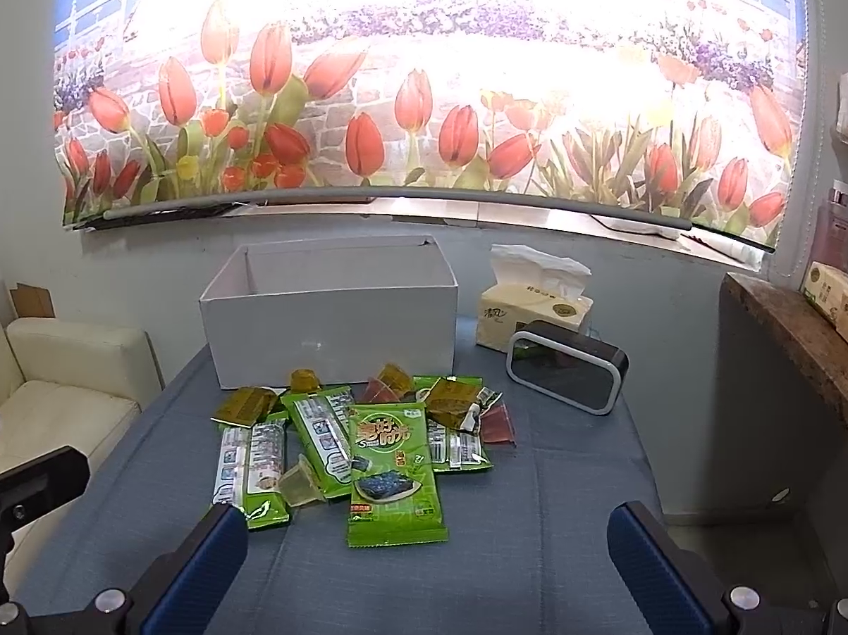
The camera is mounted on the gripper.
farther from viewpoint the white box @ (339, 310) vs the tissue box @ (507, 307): the tissue box
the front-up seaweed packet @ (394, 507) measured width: 7 centimeters
